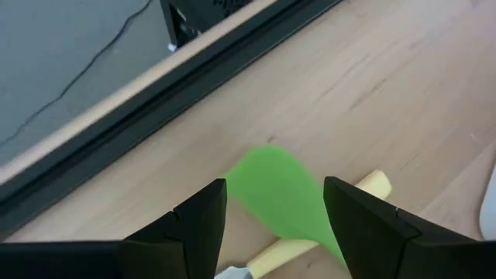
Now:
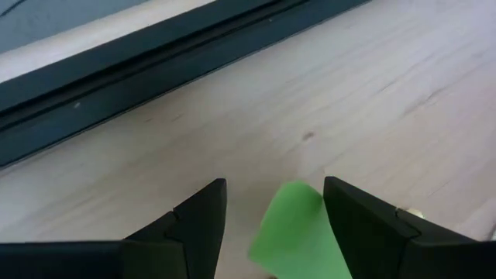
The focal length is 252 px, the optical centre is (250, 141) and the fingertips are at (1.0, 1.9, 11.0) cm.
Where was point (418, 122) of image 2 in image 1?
[366, 112]
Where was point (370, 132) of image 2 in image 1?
[324, 127]
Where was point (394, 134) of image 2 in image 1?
[347, 125]
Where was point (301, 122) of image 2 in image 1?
[263, 130]
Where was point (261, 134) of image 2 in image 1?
[234, 143]
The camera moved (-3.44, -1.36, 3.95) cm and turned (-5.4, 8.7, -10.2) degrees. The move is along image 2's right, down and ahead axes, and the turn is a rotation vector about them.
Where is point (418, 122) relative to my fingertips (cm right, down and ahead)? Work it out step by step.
In image 1: (366, 112)
Lens distortion: small
With the camera's turn undone = (366, 112) rotated by (5.4, -8.7, 10.2) degrees = (329, 107)
Disparity in x = 329 − 418 = -89 px
Pixels from centre = 329 − 250 = 79 px
Depth = (focal length × move right − pixels from centre × move ahead) ÷ disparity = (252 × (-3.44) − 79 × 3.95) ÷ (-89) = (-866.88 − 312.05) ÷ (-89) = -1178.93 ÷ (-89) = 13.2 cm
Right of the camera = (x − centre x) × depth ÷ focal length = (418 − 250) × 13.2 ÷ 252 = 8.8 cm
Down from the camera = (y − centre y) × depth ÷ focal length = (122 − 141) × 13.2 ÷ 252 = -1.0 cm
Offset = (right, down, depth) − fingertips = (8.8, -1.0, 13.2) − (1.0, 1.9, 11.0) = (7.8, -2.9, 2.2) cm
Between the fingers? no
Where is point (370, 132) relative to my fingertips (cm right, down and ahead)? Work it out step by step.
In image 1: (324, 127)
Lens distortion: small
With the camera's turn undone = (324, 127) rotated by (5.4, -8.7, 10.2) degrees = (288, 114)
Disparity in x = 288 − 370 = -82 px
Pixels from centre = 288 − 250 = 38 px
Depth = (focal length × move right − pixels from centre × move ahead) ÷ disparity = (252 × (-3.44) − 38 × 3.95) ÷ (-82) = (-866.88 − 150.1) ÷ (-82) = -1016.98 ÷ (-82) = 12.4 cm
Right of the camera = (x − centre x) × depth ÷ focal length = (370 − 250) × 12.4 ÷ 252 = 5.9 cm
Down from the camera = (y − centre y) × depth ÷ focal length = (132 − 141) × 12.4 ÷ 252 = -0.4 cm
Offset = (right, down, depth) − fingertips = (5.9, -0.4, 12.4) − (1.0, 1.9, 11.0) = (4.9, -2.3, 1.4) cm
Between the fingers? no
